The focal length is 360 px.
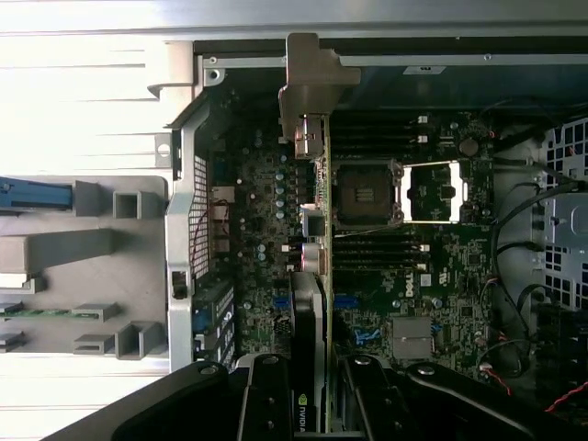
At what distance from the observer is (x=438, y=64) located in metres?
0.247

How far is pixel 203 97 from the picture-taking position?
257 mm

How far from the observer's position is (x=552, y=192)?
32.5cm

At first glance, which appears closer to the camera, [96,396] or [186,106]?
[186,106]

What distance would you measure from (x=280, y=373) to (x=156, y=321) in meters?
0.363

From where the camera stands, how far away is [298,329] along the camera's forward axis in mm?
131

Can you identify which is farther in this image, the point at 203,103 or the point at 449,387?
the point at 203,103

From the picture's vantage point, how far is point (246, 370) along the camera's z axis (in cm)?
10.5

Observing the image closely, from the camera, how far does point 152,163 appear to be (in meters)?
0.418

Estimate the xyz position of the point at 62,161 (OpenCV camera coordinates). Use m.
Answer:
(-0.271, -0.074, 0.420)

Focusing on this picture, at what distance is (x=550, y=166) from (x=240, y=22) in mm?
381

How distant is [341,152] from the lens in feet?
1.288

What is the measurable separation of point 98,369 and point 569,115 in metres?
0.595

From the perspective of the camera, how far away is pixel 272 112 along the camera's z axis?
0.386 meters

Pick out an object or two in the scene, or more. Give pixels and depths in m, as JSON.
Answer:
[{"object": "motherboard", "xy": [257, 211], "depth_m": 0.396}, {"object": "gpu", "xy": [310, 312], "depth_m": 0.133}, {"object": "square processor socket", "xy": [363, 193], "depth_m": 0.393}]

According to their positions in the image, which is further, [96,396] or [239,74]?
[96,396]

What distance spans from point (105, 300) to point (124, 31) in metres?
0.312

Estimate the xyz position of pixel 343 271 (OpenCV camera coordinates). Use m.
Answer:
(0.055, 0.051, 0.398)
